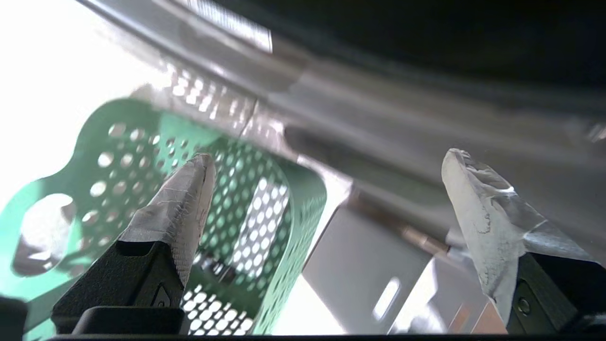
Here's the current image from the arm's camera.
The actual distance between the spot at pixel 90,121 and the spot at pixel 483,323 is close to 88.8 centimetres.
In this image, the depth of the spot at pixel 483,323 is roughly 72.5 centimetres.
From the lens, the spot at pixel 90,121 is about 35.0 centimetres away.
